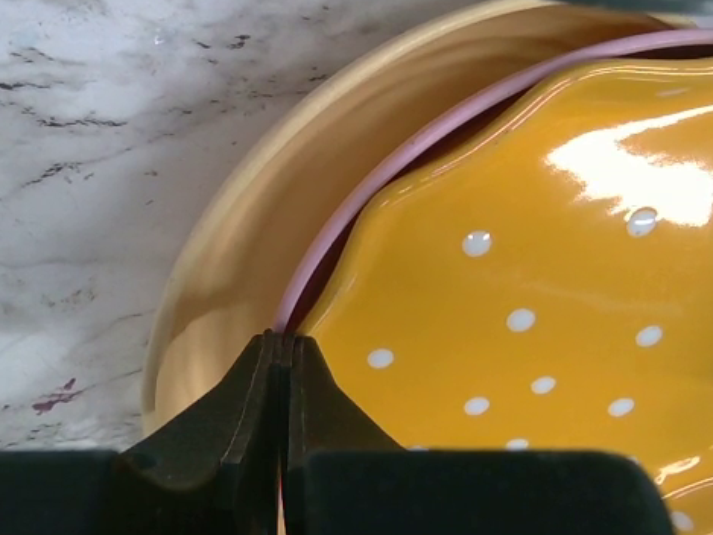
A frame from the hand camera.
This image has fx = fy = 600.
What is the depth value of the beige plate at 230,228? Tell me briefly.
14.2 centimetres or so.

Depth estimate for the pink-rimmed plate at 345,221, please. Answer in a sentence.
The pink-rimmed plate at 345,221 sits about 13.9 centimetres away.

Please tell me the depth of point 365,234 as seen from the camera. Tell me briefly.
Approximately 14.1 centimetres.

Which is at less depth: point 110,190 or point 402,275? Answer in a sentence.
It looks like point 110,190 is nearer.

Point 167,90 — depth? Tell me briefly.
12.9 centimetres.

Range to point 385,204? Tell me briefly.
13.9 centimetres, roughly.

